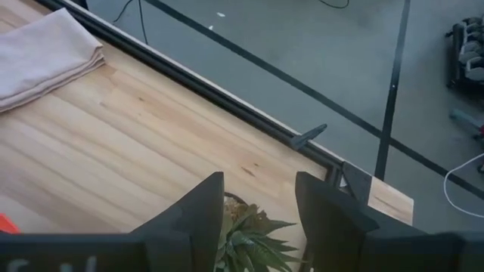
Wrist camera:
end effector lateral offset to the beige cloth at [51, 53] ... 0.314m to the left
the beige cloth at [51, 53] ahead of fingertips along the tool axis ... 0.313m
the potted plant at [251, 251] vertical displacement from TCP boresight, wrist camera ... 0.149m down
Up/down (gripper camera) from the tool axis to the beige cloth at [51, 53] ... Up
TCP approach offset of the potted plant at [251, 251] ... 0.104m
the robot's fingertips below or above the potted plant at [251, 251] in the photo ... Above
